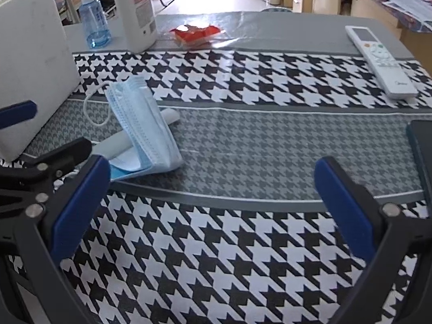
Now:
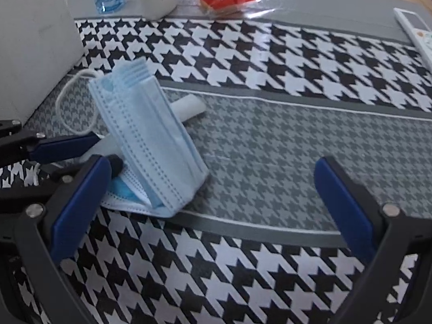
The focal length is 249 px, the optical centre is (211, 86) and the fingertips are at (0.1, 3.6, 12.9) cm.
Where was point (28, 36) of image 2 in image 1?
[36, 65]
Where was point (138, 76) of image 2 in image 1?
[137, 84]
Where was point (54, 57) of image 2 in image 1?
[57, 83]
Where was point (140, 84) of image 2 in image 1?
[139, 89]
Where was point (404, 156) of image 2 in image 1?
[345, 143]
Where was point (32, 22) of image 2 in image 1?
[40, 54]
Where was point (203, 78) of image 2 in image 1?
[178, 96]
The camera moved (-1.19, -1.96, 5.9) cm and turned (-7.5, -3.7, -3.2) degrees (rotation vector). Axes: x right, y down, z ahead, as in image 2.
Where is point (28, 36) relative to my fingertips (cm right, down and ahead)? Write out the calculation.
Match in image 1: (36, 65)
Lens distortion: too large to triangulate
Depth: about 18.6 cm
Right of the camera: about -17.5 cm
Down from the camera: about -4.9 cm
From the fingertips = (right, down, depth) - fingertips = (-17.5, -4.9, 18.6) - (0.1, 3.6, 12.9) = (-17.6, -8.5, 5.7) cm
Between the fingers? no
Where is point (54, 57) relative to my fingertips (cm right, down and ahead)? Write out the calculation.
Match in image 1: (57, 83)
Lens distortion: too large to triangulate
Depth: about 22.6 cm
Right of the camera: about -16.8 cm
Down from the camera: about -3.2 cm
From the fingertips = (right, down, depth) - fingertips = (-16.8, -3.2, 22.6) - (0.1, 3.6, 12.9) = (-16.9, -6.8, 9.7) cm
Between the fingers? no
